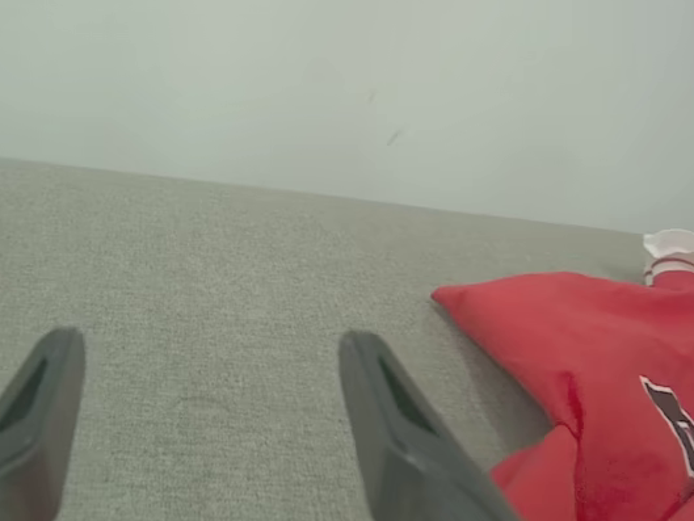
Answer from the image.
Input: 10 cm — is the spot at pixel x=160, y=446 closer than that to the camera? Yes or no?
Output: No.
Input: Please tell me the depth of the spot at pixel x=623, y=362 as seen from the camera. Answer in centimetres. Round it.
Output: Approx. 28 cm.
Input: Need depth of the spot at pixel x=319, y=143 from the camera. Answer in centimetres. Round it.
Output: Approx. 64 cm.
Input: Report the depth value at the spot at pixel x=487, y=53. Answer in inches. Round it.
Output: Approx. 25 in.
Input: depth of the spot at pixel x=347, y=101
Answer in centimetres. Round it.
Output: Approx. 63 cm.
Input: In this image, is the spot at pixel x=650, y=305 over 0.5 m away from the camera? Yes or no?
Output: No.
